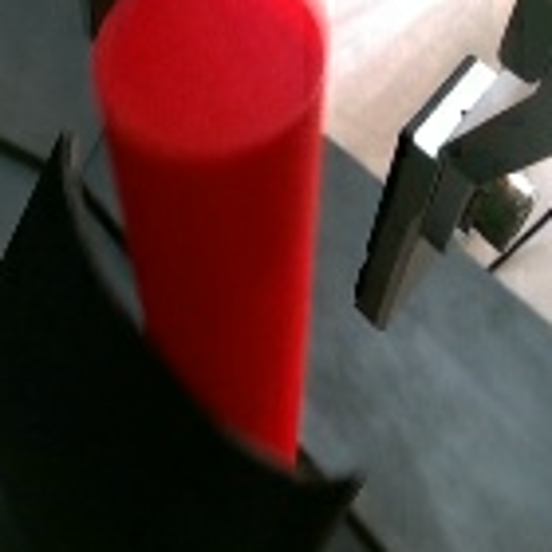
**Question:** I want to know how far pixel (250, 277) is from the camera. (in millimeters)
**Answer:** That's 137 millimeters.

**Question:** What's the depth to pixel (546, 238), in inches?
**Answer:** Roughly 22.3 inches from the viewpoint.

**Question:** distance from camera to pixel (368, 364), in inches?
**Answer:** It's 16.5 inches away.

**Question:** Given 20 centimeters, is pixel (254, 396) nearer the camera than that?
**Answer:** yep

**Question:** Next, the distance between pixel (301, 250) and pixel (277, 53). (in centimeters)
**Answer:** roughly 3.6 centimeters

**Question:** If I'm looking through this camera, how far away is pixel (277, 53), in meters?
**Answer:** About 0.128 meters from the camera.

